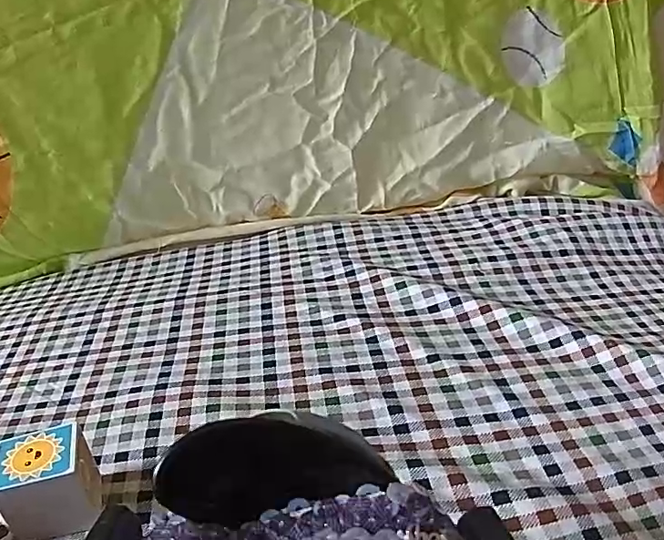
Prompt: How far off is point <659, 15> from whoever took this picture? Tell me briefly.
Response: Point <659, 15> lies at roughly 17.2 inches from the camera.

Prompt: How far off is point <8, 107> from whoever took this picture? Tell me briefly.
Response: Point <8, 107> lies at roughly 13.5 inches from the camera.

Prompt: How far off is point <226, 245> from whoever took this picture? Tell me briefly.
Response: Point <226, 245> lies at roughly 16.9 inches from the camera.

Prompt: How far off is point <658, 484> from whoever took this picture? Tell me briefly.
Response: Point <658, 484> lies at roughly 7.3 inches from the camera.

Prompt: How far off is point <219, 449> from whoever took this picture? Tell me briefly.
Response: Point <219, 449> lies at roughly 3.8 inches from the camera.

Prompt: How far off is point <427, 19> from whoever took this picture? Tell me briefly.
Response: Point <427, 19> lies at roughly 15.5 inches from the camera.

